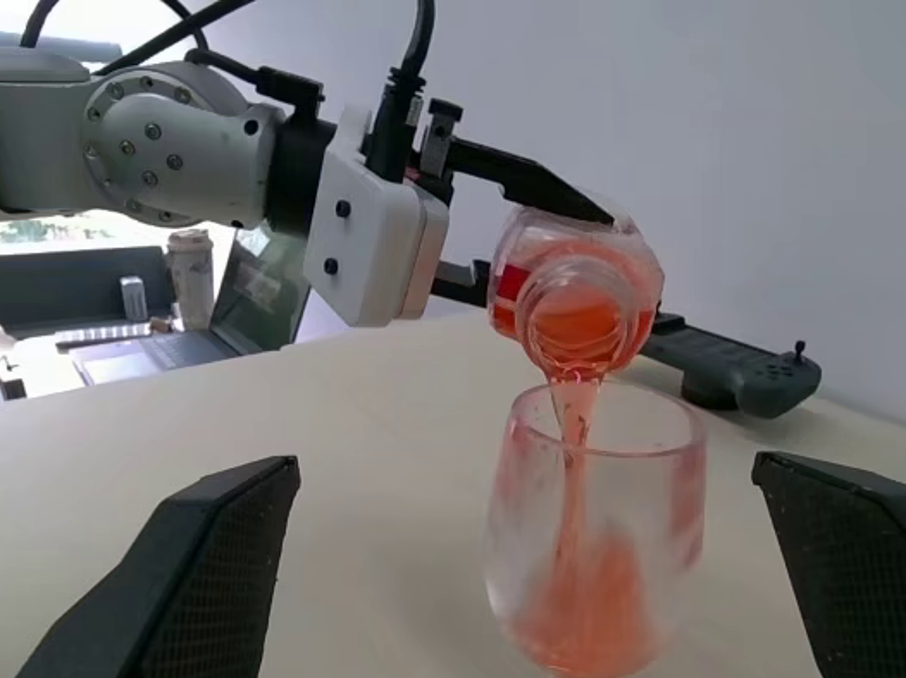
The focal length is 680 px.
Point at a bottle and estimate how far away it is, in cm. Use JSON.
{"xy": [574, 291], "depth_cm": 22.5}
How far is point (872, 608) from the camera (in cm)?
7.5
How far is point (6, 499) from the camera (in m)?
0.464
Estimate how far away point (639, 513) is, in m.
0.187
